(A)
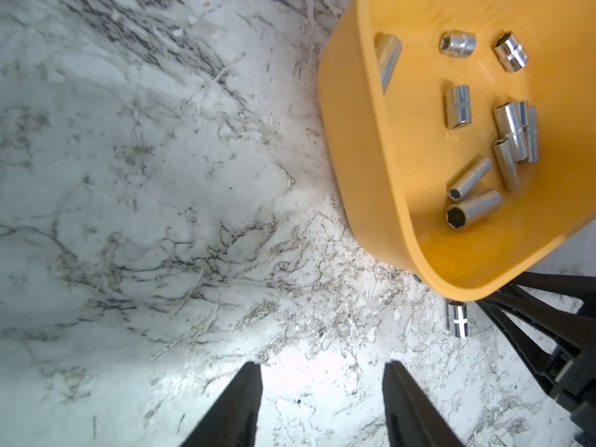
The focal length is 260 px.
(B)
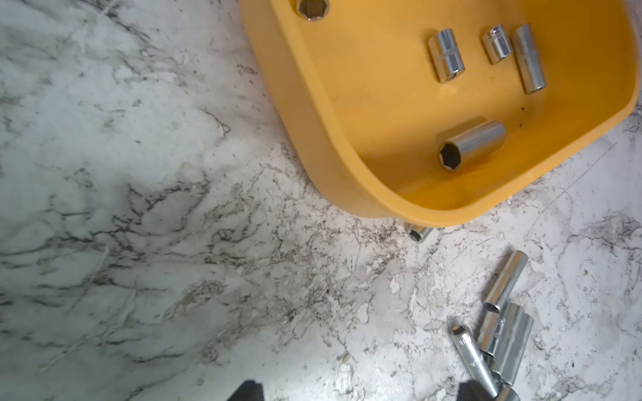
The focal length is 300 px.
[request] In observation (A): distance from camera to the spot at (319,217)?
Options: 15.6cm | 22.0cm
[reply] 15.6cm
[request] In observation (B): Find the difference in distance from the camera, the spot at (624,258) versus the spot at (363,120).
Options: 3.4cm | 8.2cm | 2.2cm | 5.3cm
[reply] 8.2cm
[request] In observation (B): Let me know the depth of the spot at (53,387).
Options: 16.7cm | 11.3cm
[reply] 11.3cm
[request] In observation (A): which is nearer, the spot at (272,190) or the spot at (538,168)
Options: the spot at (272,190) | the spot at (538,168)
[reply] the spot at (272,190)
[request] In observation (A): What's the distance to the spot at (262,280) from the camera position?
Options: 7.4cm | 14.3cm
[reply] 14.3cm
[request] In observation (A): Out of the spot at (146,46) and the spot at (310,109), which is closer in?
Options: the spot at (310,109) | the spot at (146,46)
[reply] the spot at (146,46)
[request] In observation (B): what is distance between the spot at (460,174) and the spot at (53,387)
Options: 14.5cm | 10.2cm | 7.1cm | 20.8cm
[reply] 20.8cm
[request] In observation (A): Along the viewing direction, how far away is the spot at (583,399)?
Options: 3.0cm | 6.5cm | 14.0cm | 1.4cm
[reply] 14.0cm
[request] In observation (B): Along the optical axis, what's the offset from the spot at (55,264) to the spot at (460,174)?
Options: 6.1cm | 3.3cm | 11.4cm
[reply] 6.1cm
